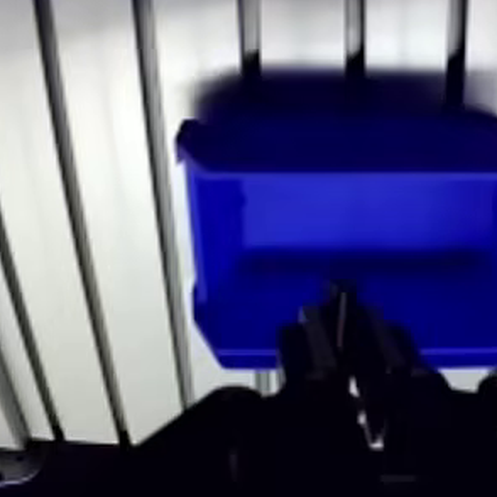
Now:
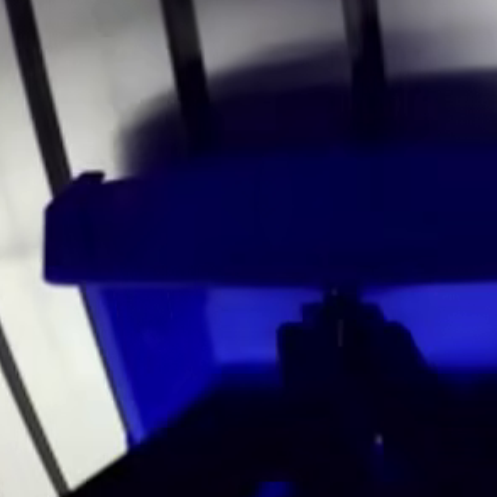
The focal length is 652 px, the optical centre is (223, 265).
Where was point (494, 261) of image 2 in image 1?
[430, 165]
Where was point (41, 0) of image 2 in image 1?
[159, 7]
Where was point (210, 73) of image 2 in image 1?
[263, 62]
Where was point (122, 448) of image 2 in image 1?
[161, 316]
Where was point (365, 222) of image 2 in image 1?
[365, 147]
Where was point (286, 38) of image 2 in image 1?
[310, 46]
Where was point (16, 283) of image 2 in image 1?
[105, 191]
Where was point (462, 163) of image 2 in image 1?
[408, 122]
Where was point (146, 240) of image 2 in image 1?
[253, 152]
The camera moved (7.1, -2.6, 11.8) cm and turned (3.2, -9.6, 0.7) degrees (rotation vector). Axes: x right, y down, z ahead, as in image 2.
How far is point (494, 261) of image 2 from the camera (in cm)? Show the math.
In image 1: (430, 165)
Lens distortion: too large to triangulate
Estimated depth ≈ 11.0 cm
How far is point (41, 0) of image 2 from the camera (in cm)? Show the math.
In image 1: (159, 7)
Lens distortion: too large to triangulate
Estimated depth ≈ 17.6 cm
